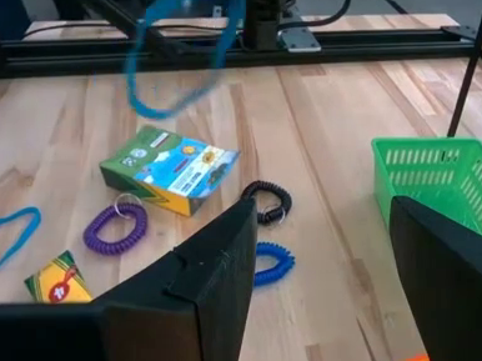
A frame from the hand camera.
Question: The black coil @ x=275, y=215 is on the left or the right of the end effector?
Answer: Left

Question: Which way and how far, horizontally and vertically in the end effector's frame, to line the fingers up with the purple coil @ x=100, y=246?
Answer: Left: 0.170 m, then down: 0.133 m

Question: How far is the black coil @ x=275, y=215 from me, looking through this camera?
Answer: 0.370 m

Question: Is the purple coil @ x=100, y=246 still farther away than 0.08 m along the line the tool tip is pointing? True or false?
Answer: True

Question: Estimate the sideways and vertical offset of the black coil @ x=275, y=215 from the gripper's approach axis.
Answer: Left: 0.029 m, then down: 0.128 m

